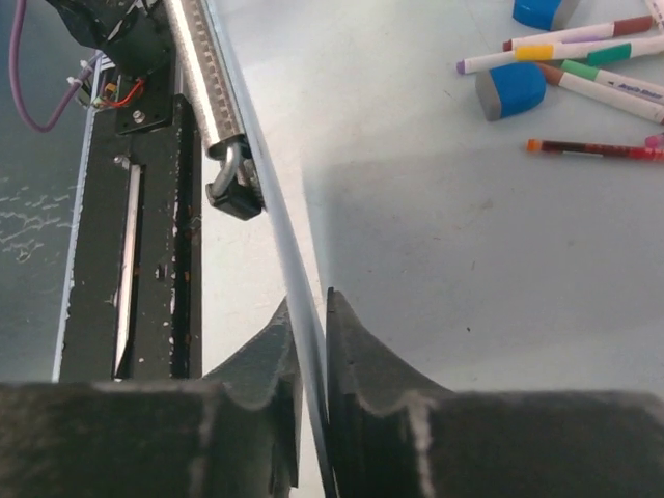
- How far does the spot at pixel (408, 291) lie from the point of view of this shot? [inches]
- 14.6 in.
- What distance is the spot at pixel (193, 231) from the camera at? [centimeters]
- It's 44.4 cm away.
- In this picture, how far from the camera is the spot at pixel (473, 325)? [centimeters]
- That's 35.0 cm.
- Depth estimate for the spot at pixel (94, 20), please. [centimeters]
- Roughly 43.3 cm from the viewpoint.
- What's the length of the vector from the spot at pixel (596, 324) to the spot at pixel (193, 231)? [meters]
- Around 0.358 m, point to point.
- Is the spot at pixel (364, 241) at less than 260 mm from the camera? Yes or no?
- no
